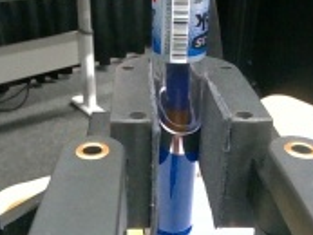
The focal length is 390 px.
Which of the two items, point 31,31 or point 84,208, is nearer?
point 84,208

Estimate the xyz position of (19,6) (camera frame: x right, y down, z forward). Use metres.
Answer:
(-0.658, -0.531, 1.843)

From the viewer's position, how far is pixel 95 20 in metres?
2.127

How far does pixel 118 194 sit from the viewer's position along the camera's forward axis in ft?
0.202

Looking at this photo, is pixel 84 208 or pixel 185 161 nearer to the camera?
pixel 84 208

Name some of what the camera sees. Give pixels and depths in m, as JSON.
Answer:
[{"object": "blue pen", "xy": [174, 82], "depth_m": 0.080}]

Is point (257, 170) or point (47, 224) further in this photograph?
point (257, 170)

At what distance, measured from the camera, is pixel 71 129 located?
170.5 cm

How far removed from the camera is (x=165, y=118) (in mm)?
90

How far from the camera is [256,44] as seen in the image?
1419 millimetres

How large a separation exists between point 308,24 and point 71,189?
1357mm

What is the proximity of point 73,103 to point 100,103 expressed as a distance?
0.434 ft

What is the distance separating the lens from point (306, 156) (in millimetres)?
70

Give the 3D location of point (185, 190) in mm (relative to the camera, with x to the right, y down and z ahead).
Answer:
(7, 18, 97)

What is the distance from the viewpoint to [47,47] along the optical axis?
162.4 centimetres

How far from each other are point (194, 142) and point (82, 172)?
3.6 centimetres

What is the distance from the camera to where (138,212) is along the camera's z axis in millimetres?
89

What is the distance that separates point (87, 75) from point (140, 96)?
168.1cm
